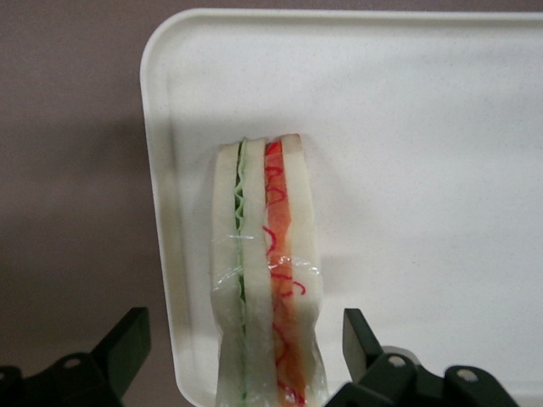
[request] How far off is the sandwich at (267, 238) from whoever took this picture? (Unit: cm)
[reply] 15.6
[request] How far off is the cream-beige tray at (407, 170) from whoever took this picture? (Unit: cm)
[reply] 19.7
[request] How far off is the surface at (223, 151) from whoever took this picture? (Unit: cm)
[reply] 18.9
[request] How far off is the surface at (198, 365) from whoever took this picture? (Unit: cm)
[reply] 24.2
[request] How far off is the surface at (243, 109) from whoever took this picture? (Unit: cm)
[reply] 18.4
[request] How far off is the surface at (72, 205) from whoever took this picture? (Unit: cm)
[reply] 20.4
